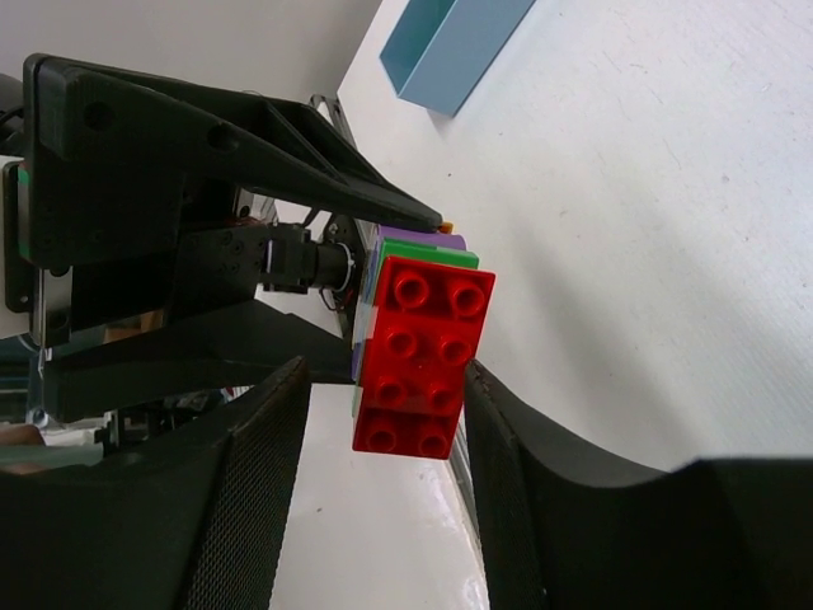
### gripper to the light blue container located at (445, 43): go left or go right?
right

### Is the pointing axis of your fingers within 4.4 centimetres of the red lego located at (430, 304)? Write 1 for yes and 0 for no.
1

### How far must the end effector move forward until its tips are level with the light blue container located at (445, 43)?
39.1 centimetres

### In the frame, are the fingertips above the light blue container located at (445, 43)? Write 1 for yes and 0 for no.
0

